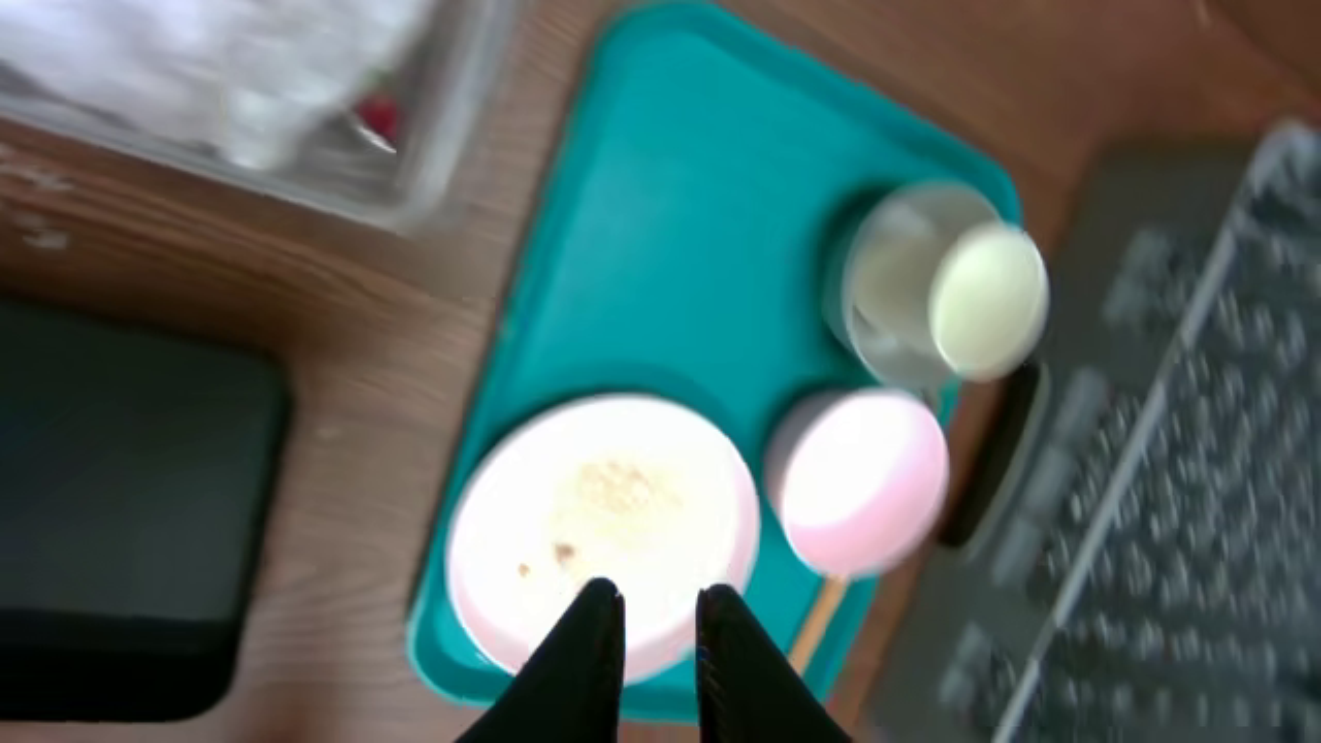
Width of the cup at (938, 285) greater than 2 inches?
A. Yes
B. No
A
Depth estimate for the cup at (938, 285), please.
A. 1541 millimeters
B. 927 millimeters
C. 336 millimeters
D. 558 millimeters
C
